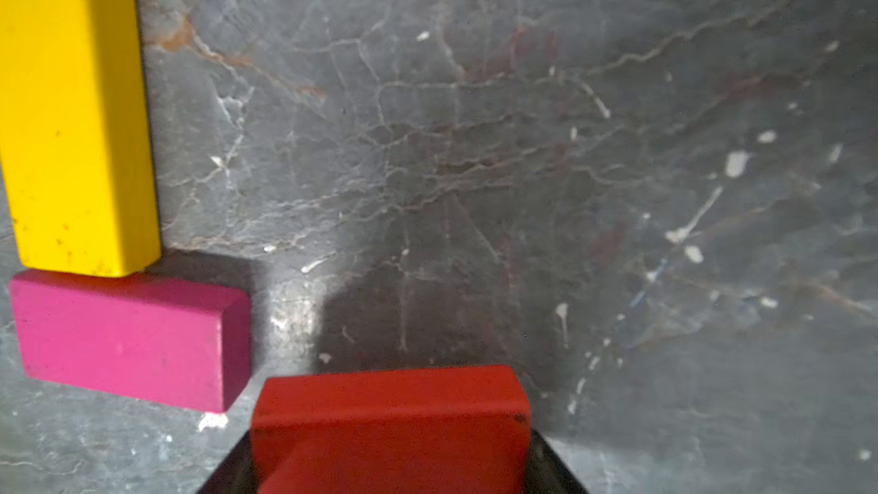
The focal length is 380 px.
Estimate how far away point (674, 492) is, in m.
0.105
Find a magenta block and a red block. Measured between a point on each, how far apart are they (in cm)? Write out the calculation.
Magenta block: pixel (148, 337), depth ≈ 9.5 cm
Red block: pixel (372, 447), depth ≈ 8.1 cm
Offset in the image plane ≈ 6.1 cm
Depth offset = 9.5 − 8.1 = 1.4 cm
Total distance = √(offset in the image plane² + depth offset²) = √(6.1² + 1.4²) = 6.3 cm
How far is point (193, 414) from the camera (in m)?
0.119
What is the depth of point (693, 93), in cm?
8.2
